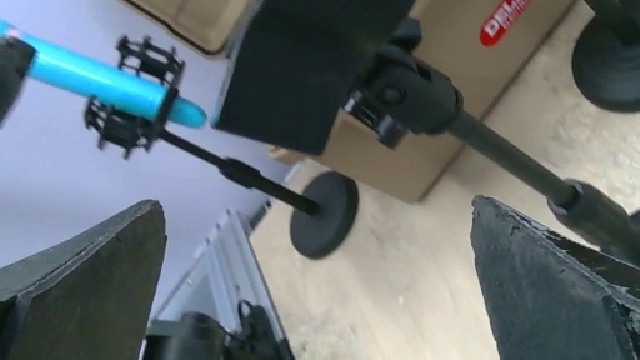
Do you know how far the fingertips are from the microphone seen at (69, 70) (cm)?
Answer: 37.0
